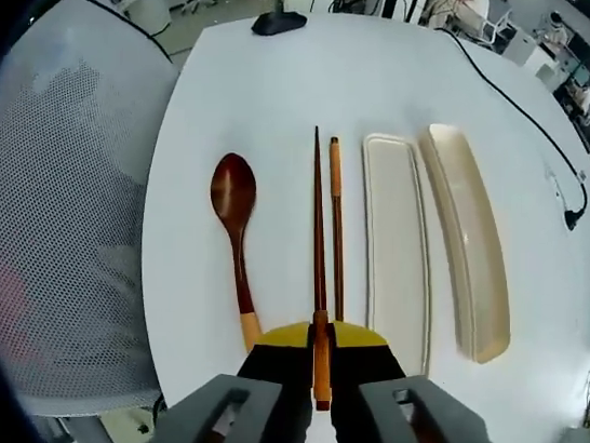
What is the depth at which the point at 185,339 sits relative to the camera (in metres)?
0.16

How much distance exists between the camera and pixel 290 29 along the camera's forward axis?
29.8cm

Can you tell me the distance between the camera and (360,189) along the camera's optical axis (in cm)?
19.4

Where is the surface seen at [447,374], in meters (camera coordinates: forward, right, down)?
(0.135, 0.132, 0.138)

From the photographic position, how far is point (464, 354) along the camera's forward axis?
0.14 meters

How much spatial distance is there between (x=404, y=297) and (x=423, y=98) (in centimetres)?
25.2

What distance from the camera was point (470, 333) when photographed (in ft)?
0.44

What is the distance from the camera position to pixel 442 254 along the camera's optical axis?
171 mm

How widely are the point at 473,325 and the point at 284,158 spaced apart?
0.23 meters

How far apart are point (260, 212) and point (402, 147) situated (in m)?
0.15

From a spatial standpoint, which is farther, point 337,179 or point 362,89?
point 362,89

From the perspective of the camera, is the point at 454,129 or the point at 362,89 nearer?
the point at 454,129

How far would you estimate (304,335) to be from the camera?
0.09 metres

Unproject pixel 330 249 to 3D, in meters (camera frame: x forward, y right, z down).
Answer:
(0.177, 0.027, 0.022)

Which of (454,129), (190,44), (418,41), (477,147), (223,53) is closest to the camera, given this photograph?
(454,129)

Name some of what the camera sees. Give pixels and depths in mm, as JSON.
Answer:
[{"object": "white tabletop", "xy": [391, 77], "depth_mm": 251}, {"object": "cutlery case tray", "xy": [396, 250], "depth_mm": 174}, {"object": "dark wooden spoon", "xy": [237, 233], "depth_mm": 176}]

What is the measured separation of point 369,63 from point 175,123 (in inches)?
10.85

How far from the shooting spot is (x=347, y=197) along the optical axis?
0.19m
